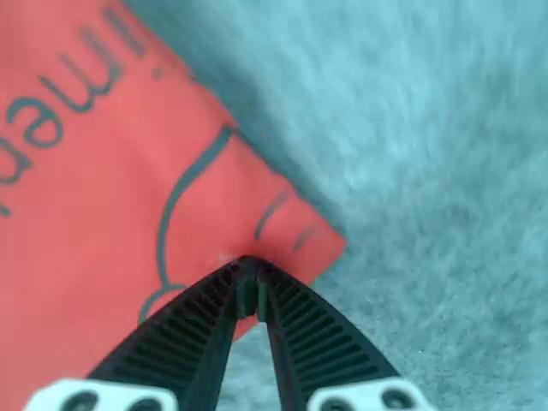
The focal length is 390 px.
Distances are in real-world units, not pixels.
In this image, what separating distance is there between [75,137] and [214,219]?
4.5cm

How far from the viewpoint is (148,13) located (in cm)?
10.6

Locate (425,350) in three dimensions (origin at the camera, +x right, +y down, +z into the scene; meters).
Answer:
(0.054, 0.054, 0.146)

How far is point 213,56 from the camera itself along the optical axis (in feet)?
0.364

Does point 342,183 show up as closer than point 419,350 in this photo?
Yes

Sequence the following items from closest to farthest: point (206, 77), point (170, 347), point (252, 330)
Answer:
point (170, 347) → point (206, 77) → point (252, 330)

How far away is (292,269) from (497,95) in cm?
8.4

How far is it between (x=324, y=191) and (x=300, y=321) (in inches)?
1.71

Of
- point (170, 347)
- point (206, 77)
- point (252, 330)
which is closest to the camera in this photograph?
point (170, 347)

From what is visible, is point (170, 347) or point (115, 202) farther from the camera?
point (115, 202)

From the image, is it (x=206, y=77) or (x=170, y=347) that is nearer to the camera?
(x=170, y=347)

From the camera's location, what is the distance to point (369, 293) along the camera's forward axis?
13.7cm

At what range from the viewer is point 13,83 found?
10.3 cm

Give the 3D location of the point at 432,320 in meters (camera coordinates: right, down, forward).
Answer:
(0.055, 0.042, 0.142)

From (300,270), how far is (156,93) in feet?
0.231

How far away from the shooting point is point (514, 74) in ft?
0.389

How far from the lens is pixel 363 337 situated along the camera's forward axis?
0.306 feet

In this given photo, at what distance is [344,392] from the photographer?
0.245 ft

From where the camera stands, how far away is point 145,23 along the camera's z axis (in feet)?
0.347

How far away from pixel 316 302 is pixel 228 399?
0.068 m

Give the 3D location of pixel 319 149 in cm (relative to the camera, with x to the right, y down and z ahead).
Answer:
(1.2, -1.8, 12.1)

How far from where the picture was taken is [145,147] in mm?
111

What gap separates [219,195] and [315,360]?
5.5 centimetres
